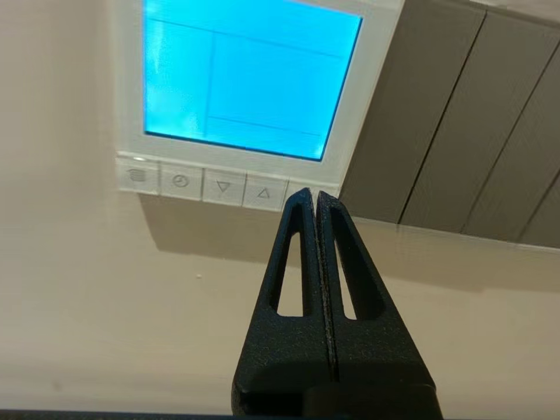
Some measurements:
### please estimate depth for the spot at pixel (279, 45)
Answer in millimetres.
about 118 mm

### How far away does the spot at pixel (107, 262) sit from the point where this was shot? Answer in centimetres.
about 18.4 cm

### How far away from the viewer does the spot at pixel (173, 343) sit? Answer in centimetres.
about 22.2 cm

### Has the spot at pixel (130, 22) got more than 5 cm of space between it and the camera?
yes

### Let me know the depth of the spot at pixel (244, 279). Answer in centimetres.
about 19.5 cm

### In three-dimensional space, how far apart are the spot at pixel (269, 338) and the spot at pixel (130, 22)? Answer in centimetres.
about 9.8 cm

